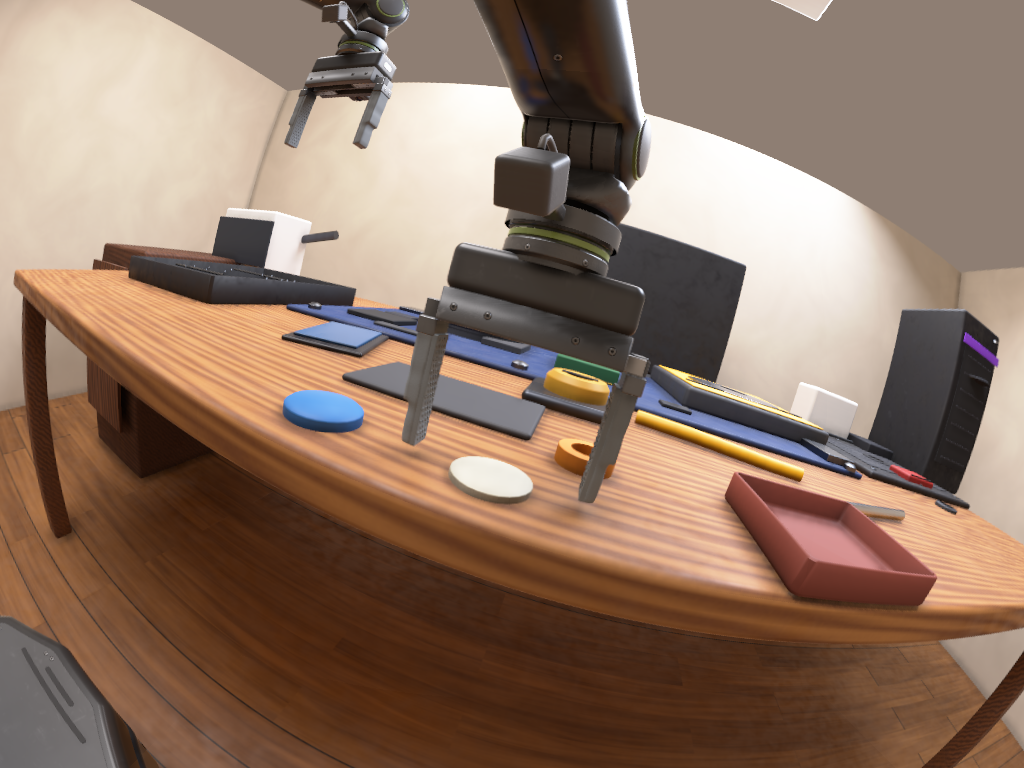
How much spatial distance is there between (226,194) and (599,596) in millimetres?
2744

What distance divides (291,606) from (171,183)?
2167 mm

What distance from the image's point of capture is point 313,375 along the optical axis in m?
0.37

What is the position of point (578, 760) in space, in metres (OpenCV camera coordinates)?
(0.141, 0.801, 0.578)

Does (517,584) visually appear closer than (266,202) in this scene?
Yes

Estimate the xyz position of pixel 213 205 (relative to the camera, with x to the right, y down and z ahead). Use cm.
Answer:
(-178.6, -106.8, 176.8)

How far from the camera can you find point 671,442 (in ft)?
1.62

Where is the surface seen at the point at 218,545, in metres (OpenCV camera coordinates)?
(-0.856, 0.471, 0.885)

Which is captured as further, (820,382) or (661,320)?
(820,382)

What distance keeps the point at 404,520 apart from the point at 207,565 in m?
1.05

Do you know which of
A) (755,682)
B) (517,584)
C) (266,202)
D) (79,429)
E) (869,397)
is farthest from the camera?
(266,202)

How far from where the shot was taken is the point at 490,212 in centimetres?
179.3

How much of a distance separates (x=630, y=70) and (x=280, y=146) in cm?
272.9

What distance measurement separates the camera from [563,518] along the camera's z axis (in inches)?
9.15

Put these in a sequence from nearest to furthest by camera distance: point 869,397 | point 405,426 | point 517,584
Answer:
point 517,584 < point 405,426 < point 869,397

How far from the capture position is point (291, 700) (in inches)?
21.69

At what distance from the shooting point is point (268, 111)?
1831 mm

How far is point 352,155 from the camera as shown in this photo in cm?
187.3

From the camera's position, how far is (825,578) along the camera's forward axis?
172mm

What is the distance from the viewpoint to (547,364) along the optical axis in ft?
2.70

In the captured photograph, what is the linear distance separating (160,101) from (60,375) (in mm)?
1449

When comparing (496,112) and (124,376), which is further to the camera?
(496,112)

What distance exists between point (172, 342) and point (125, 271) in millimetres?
845
